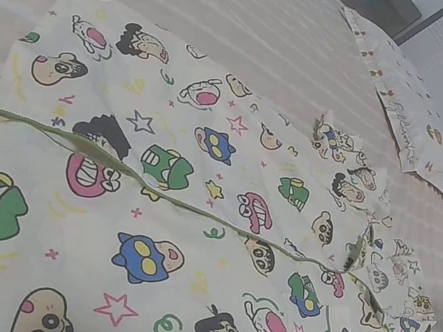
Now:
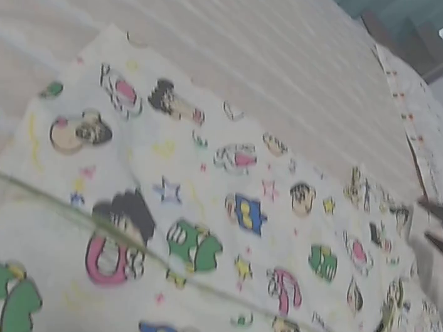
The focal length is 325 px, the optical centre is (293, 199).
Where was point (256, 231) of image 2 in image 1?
[226, 160]
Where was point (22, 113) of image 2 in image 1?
[5, 56]
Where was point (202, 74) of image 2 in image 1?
[168, 24]
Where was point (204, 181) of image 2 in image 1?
[174, 114]
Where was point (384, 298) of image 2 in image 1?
[356, 233]
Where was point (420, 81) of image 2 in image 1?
[388, 40]
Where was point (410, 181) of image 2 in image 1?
[380, 131]
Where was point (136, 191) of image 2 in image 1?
[111, 116]
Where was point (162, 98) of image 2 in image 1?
[130, 40]
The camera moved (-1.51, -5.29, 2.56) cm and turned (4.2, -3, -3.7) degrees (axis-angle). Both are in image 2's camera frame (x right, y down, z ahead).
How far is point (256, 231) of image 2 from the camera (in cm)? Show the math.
Same point in image 1: (226, 160)
Lens distortion: small
Without the rotation = (226, 160) rotated by (-4.2, 3, 3.7) degrees = (246, 181)
Disparity in y = 181 - 231 = -50 px
Pixels from centre = 181 - 199 = -18 px
Depth = (focal length * move down - pixels from centre * move ahead) / disparity = (325 * (-5.29) - (-18) * 2.56) / (-50) = (-1719.25 - (-46.08)) / (-50) = -1673.17 / (-50) = 33.5 cm
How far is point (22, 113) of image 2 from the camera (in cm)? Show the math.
Same point in image 1: (5, 56)
Lens distortion: too large to triangulate
Depth by eye: about 19.5 cm
